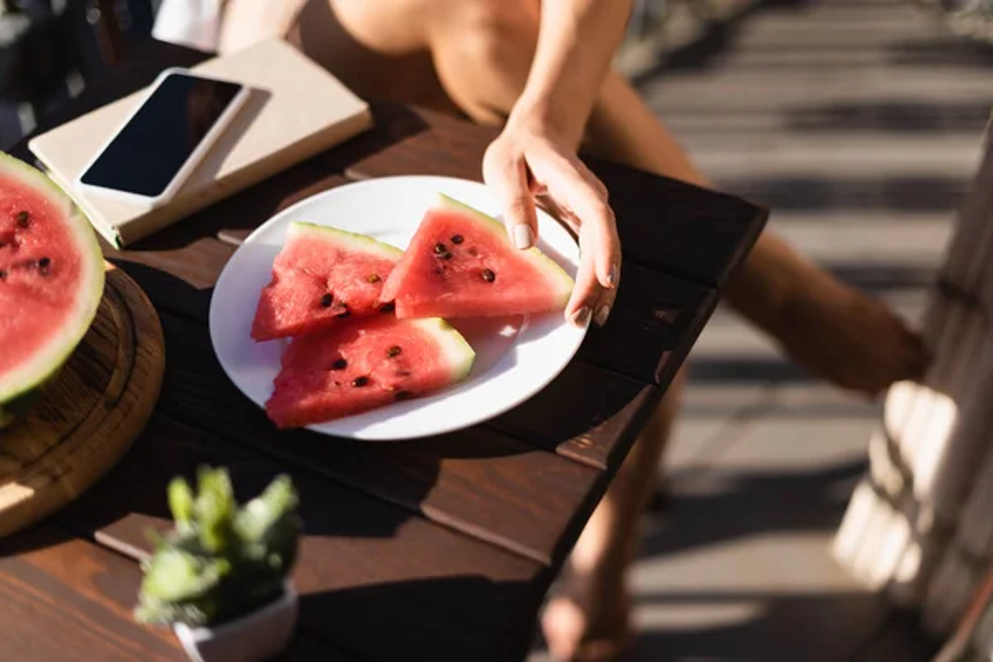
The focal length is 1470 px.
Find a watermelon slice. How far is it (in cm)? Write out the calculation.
Pixel: (366, 368)
Endpoints: (268, 399), (467, 343)
Size in the image = √((467 - 268)² + (399 - 343)²) = 207 px
Actual size ≈ 12.4 cm
Distance from the camera = focal length · actual size / size in the image = 1470 · 12.4 / 207 = 88.1 cm
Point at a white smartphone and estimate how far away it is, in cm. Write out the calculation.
Pixel: (164, 138)
Endpoints: (98, 194), (230, 81)
Size in the image = √((230 - 98)² + (194 - 81)²) = 174 px
Actual size ≈ 12.1 cm
Distance from the camera = focal length · actual size / size in the image = 1470 · 12.1 / 174 = 102.2 cm
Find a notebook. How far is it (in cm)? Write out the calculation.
Pixel: (237, 153)
Endpoints: (62, 186), (353, 93)
Size in the image = √((353 - 62)² + (186 - 93)²) = 305 px
Actual size ≈ 21.7 cm
Distance from the camera = focal length · actual size / size in the image = 1470 · 21.7 / 305 = 104.6 cm
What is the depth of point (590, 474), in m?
0.861
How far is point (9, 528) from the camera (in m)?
0.842
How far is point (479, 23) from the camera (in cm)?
113.3
